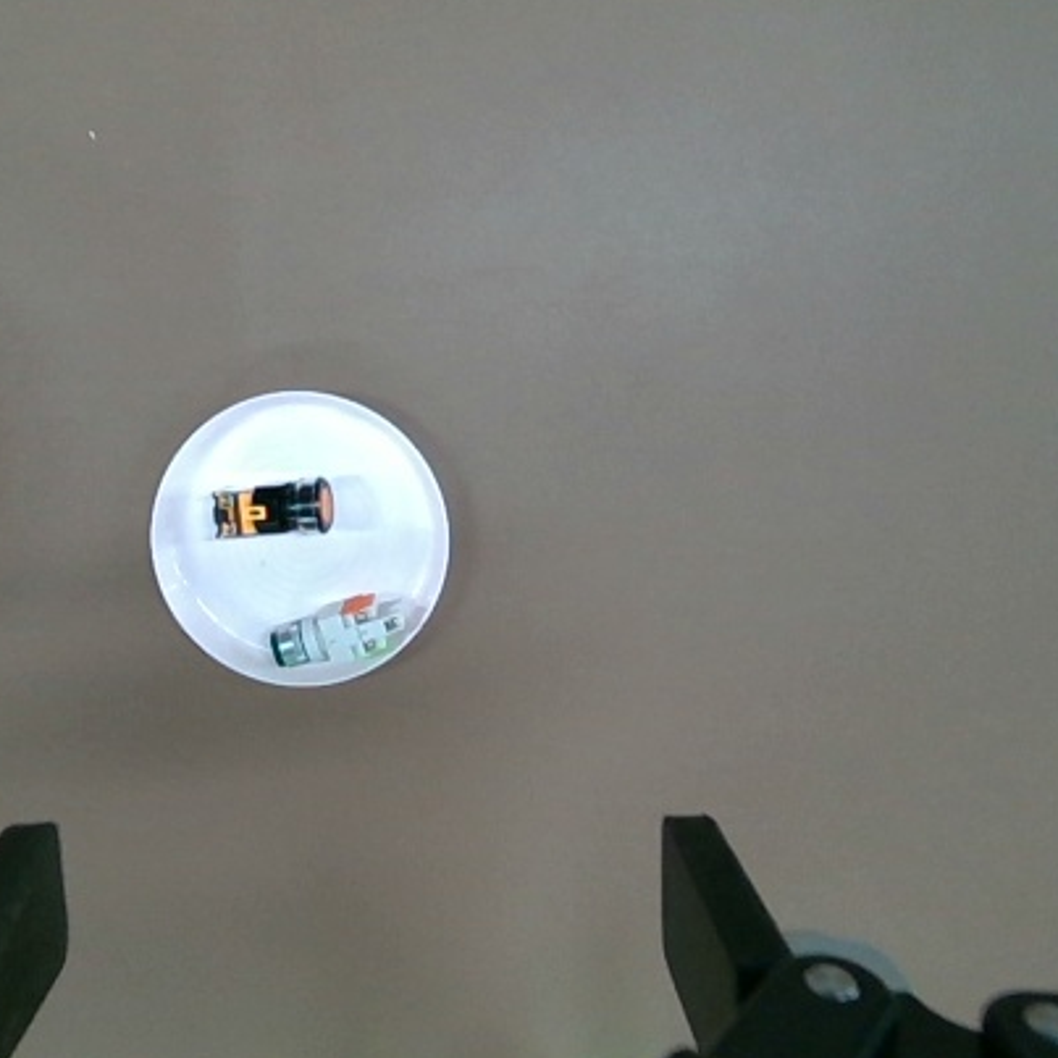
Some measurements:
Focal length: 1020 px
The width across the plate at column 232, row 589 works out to 0.18 m.
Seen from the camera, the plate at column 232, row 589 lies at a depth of 0.64 m.
